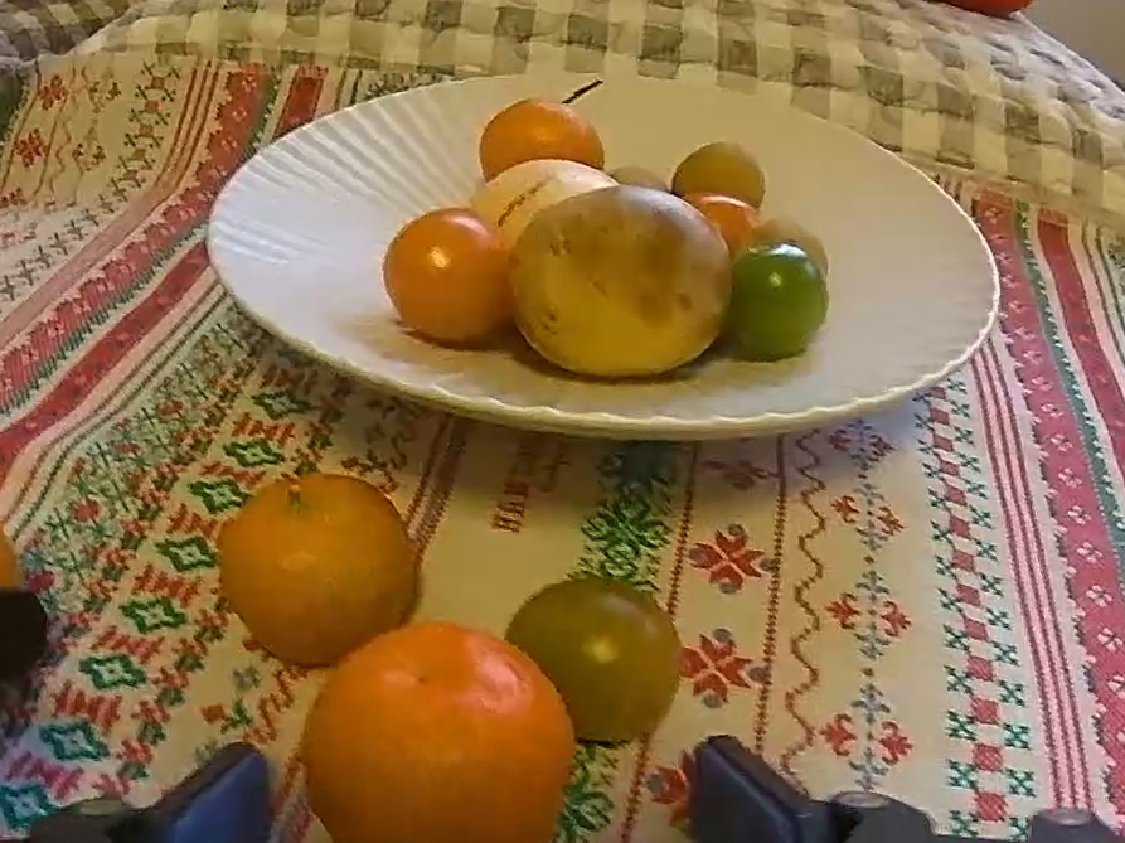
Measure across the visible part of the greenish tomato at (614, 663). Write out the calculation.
True span ≈ 3.1 cm
Endpoints: (555, 582), (658, 724)
Span in the image = √((658 - 555)² + (724 - 582)²) = 175 px
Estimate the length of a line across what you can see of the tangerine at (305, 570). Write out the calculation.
True span ≈ 3.7 cm
Endpoints: (233, 612), (400, 515)
Span in the image = √((400 - 233)² + (612 - 515)²) = 193 px
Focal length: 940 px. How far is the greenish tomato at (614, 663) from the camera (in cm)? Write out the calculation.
Distance = focal length · true span / span in the image = 940 · 3.1 / 175 = 16.7 cm
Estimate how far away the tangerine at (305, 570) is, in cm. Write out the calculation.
Distance = focal length · true span / span in the image = 940 · 3.7 / 193 = 18.0 cm
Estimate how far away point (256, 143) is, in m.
0.356
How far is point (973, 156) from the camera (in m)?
0.314
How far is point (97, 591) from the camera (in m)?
0.199
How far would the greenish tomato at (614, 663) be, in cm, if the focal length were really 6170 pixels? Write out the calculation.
Distance = focal length · true span / span in the image = 6170 · 3.1 / 175 = 109.3 cm
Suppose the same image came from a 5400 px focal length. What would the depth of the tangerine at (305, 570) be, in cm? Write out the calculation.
Distance = focal length · true span / span in the image = 5400 · 3.7 / 193 = 103.5 cm
